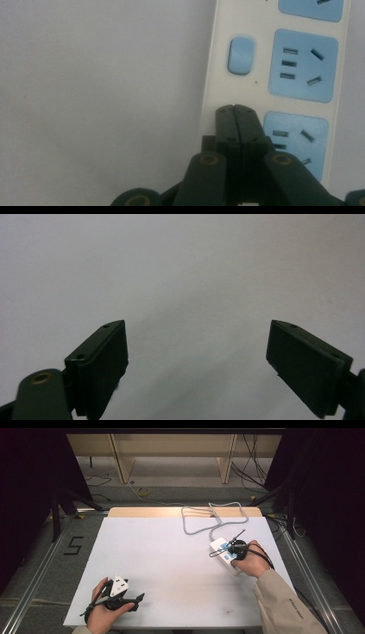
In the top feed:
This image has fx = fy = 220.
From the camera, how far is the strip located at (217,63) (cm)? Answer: 11.0 cm
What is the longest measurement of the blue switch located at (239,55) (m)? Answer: 0.019 m
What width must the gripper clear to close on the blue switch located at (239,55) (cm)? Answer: 1.2 cm
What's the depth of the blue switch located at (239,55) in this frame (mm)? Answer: 109 mm
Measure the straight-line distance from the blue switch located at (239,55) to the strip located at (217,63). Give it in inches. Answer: 0.5 in
